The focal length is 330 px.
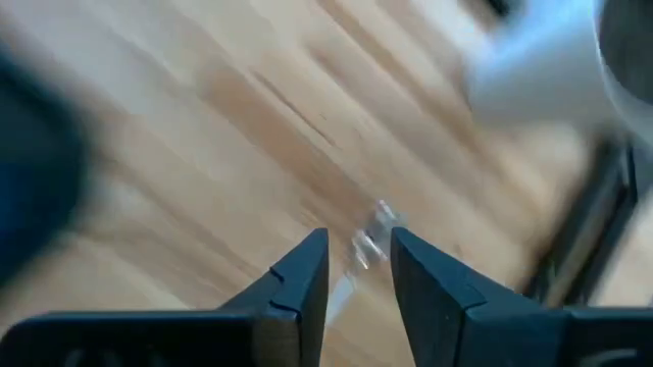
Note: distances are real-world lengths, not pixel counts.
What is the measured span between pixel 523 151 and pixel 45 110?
1.435ft

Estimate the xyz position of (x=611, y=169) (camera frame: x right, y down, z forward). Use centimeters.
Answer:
(32.4, -1.7, 38.3)

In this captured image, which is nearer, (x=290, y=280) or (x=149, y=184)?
(x=290, y=280)

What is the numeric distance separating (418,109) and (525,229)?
182 mm

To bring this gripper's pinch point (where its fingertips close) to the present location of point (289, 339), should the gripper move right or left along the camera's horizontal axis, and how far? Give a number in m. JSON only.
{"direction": "left", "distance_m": 0.017}

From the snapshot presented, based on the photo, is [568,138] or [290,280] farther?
[568,138]

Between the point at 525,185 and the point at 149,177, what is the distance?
37.2cm

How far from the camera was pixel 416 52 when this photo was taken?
0.327 m

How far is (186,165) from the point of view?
264mm

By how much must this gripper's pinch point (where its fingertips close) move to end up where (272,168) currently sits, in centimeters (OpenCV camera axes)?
(-6.2, -3.2, 17.5)

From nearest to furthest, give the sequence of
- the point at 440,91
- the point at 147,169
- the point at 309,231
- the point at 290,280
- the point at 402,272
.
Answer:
the point at 290,280 < the point at 402,272 < the point at 147,169 < the point at 309,231 < the point at 440,91

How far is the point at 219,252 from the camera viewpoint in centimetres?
27.1

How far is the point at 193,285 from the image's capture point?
264mm

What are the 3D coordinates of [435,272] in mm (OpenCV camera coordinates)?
(22, 20, 73)

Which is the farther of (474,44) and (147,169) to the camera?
(474,44)

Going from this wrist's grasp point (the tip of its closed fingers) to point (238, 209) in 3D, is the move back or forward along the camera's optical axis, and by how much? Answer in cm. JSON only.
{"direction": "forward", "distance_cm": 16.7}

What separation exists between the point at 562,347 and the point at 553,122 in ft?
0.954

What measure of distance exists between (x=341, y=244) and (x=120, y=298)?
179 millimetres

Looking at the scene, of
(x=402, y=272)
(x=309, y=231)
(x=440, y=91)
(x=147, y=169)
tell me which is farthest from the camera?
(x=440, y=91)

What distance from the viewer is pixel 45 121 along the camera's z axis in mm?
235

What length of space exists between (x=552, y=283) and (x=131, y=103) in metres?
0.439

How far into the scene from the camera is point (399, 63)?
322mm

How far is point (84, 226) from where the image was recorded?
24.2 cm

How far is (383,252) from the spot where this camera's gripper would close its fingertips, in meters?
0.212

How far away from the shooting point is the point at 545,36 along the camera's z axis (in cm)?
23.9

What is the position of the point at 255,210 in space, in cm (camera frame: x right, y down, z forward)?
(-6.6, 2.2, 28.0)

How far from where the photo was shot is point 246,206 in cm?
27.8
